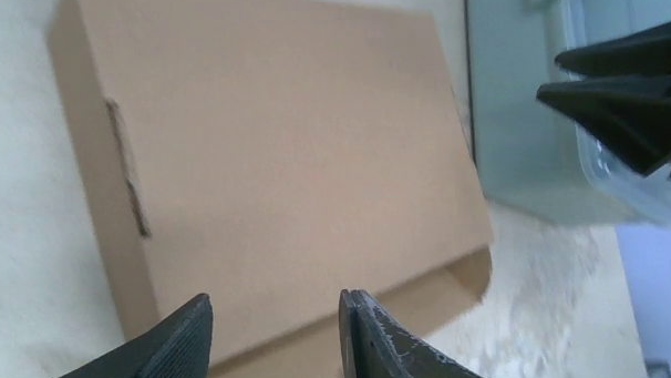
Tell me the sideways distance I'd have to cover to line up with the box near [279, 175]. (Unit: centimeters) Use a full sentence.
The side offset from the fingertips to the box near [279, 175] works out to 0.7 centimeters left.
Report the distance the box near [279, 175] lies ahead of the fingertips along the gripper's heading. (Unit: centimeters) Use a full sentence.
Moving straight along its axis, the tool tip reaches the level of the box near [279, 175] after 10.1 centimeters.
